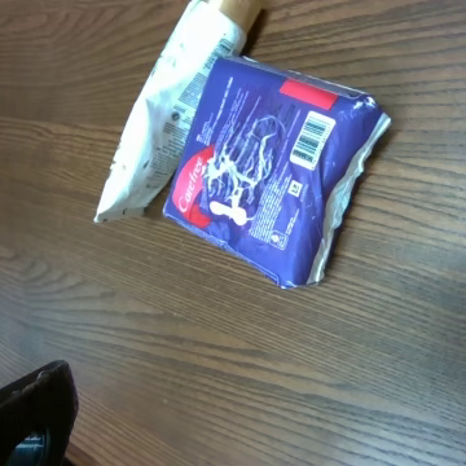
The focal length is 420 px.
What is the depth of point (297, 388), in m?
0.32
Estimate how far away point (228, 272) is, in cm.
35.5
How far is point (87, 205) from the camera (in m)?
0.45
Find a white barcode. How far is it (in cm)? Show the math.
Location: (319, 124)
Endpoints: (300, 165), (323, 115)
Size in the image = √((323 - 300)² + (165 - 115)²) = 55 px
True size ≈ 3.2 cm
Depth = focal length × true size / size in the image = 420 × 3.2 / 55 = 24.4 cm
